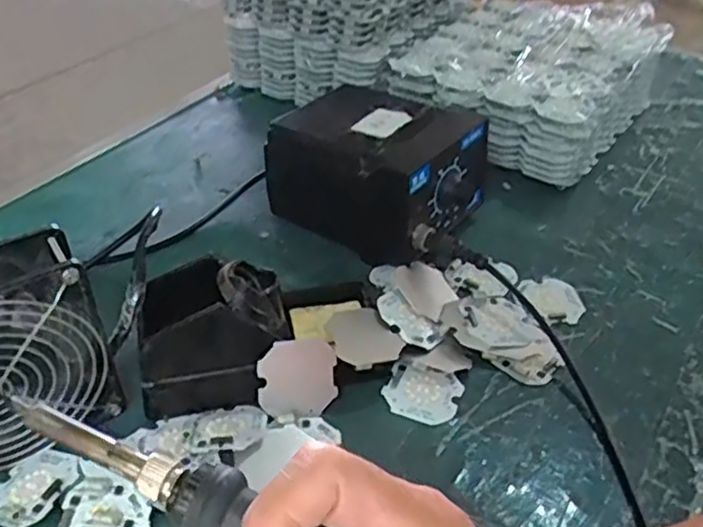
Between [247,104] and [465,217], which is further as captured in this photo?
[247,104]

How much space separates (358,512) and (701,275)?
43.2 centimetres

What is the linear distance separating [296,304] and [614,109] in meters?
0.378

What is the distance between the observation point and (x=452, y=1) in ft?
2.421

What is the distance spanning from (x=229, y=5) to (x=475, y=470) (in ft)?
1.711

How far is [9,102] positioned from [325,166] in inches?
76.58

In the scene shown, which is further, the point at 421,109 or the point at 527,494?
the point at 421,109

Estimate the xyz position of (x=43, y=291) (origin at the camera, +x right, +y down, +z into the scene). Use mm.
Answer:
(-154, 14, 339)

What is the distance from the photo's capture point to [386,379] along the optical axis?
1.426ft

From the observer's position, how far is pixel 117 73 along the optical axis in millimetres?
2344

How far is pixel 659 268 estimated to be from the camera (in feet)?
1.709

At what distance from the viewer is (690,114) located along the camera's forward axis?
0.715 metres

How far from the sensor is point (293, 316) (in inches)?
18.14

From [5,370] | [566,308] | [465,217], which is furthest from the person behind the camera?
[465,217]

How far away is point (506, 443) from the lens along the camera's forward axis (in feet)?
1.316

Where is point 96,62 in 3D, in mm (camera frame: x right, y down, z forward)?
(-862, -680, 2298)

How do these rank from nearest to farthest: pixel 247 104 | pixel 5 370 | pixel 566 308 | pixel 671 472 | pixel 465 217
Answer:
1. pixel 5 370
2. pixel 671 472
3. pixel 566 308
4. pixel 465 217
5. pixel 247 104

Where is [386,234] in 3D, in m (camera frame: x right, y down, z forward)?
(0.026, -0.021, 0.504)

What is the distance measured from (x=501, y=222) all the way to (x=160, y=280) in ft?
0.943

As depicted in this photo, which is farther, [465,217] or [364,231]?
[465,217]

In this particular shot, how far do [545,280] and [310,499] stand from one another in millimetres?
366

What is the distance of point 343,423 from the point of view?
16.07 inches

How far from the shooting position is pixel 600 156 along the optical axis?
0.651 m
